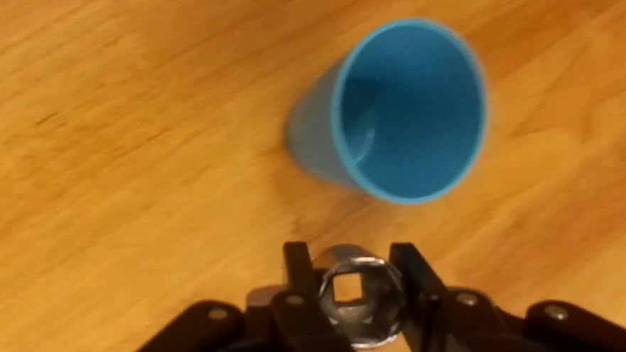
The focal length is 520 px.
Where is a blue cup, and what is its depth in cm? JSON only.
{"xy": [386, 125], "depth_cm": 28.2}
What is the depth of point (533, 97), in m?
0.34
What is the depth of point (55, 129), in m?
0.25
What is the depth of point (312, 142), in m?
0.24
